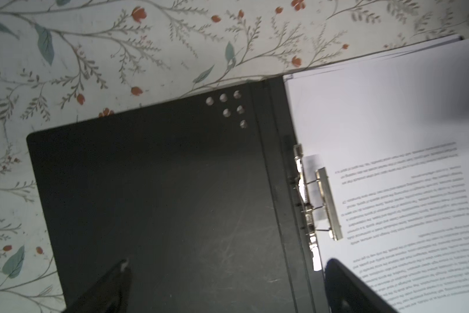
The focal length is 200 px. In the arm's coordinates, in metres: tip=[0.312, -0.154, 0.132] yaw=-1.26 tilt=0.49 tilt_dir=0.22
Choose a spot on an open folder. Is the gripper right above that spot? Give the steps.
Open folder: pixel (159, 195)
Where the gripper would land: (220, 212)
Gap right in the picture ≈ -0.063 m
Gap up in the picture ≈ 0.017 m
Picture right, in the arm's axes = (cos(yaw), sin(yaw)) = (cos(-1.26), sin(-1.26)) = (0.306, -0.952)
Picture up, in the arm's axes = (-sin(yaw), cos(yaw)) = (0.952, 0.306)
Move = gap right × picture right + gap up × picture up = -0.063 × (0.306, -0.952) + 0.017 × (0.952, 0.306) = (-0.003, 0.065) m
New position = tip + move = (0.312, -0.154) + (-0.003, 0.065) = (0.309, -0.089) m
Distance to move = √((-0.003)² + 0.065²) = 0.065 m
Lined up (within 0.02 m)? 0.065 ≥ 0.02, so no
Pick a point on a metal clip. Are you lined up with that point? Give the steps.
Metal clip: pixel (329, 204)
Where the gripper would land: (220, 212)
Gap right in the picture ≈ 0.107 m
Gap up in the picture ≈ 0.011 m
Picture right, in the arm's axes = (cos(yaw), sin(yaw)) = (cos(-1.26), sin(-1.26)) = (0.306, -0.952)
Picture up, in the arm's axes = (-sin(yaw), cos(yaw)) = (0.952, 0.306)
Move = gap right × picture right + gap up × picture up = 0.107 × (0.306, -0.952) + 0.011 × (0.952, 0.306) = (0.043, -0.098) m
New position = tip + move = (0.312, -0.154) + (0.043, -0.098) = (0.355, -0.252) m
Distance to move = √(0.043² + (-0.098)²) = 0.107 m
Lined up (within 0.02 m)? 0.107 ≥ 0.02, so no
